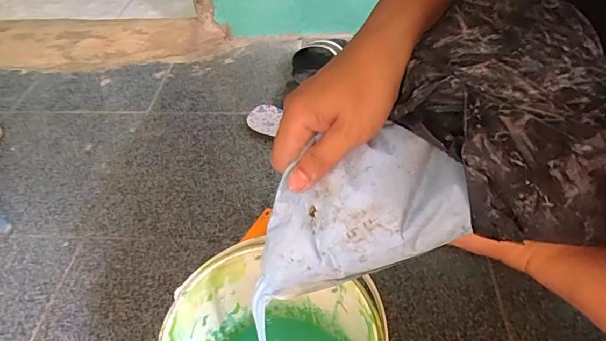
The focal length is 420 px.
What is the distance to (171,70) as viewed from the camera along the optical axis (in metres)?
0.956

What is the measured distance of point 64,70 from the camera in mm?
977

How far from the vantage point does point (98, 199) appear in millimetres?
705

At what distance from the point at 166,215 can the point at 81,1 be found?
3.101 feet

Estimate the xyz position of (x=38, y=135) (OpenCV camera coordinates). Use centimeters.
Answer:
(-52.3, -7.1, 81.9)

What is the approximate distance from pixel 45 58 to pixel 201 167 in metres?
0.573

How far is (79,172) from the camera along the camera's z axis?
29.37 inches

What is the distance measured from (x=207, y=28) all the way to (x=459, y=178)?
861 mm

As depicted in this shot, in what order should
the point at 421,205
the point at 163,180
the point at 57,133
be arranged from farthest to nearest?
the point at 57,133
the point at 163,180
the point at 421,205

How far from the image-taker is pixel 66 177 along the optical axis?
0.739 metres

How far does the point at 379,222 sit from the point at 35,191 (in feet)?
2.184

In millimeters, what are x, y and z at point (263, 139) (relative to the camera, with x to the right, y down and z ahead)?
(-75, -59, 781)

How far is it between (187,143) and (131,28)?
1.424 feet

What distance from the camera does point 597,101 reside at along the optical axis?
0.983 ft

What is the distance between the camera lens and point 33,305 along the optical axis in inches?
22.81

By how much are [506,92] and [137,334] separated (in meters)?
0.511

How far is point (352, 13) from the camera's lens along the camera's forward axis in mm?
980

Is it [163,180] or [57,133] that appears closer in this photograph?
[163,180]

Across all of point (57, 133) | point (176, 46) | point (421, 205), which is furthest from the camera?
point (176, 46)

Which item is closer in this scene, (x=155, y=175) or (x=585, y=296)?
(x=585, y=296)

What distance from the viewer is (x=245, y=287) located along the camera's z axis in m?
0.453

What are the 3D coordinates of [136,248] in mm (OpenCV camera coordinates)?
(-252, 117, 636)

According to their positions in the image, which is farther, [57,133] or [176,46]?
[176,46]
